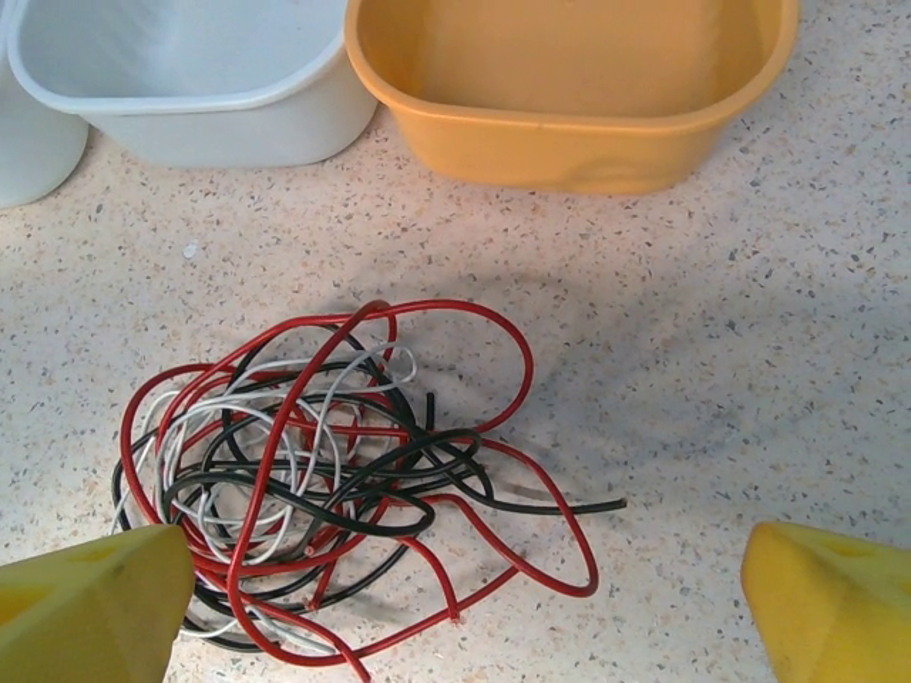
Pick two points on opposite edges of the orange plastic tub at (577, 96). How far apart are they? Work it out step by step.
Actual size ≈ 13.0 cm
Opposite edges: (377, 96), (759, 96)
Size in pixels = 759 − 377 = 382 px
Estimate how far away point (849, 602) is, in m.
0.070
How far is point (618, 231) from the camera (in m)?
0.246
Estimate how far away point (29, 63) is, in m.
0.240
